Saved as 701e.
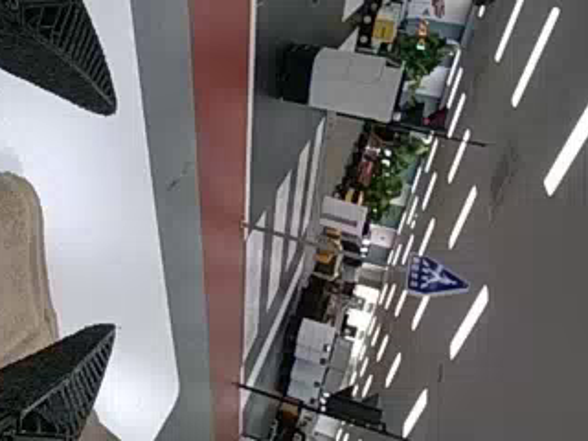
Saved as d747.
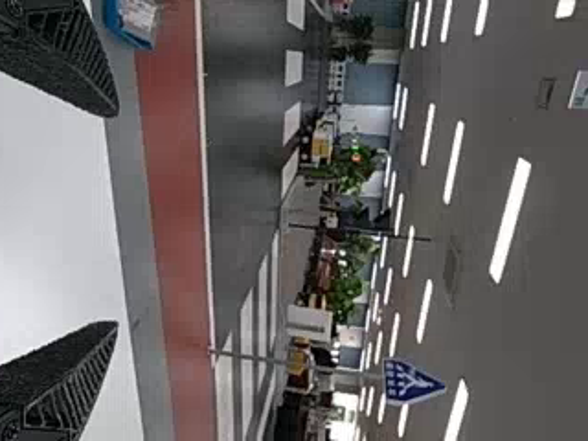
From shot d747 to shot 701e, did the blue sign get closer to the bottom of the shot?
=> No
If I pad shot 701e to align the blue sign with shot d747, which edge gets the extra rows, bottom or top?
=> Top
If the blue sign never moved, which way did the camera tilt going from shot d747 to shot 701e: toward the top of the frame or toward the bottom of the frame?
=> Toward the bottom of the frame
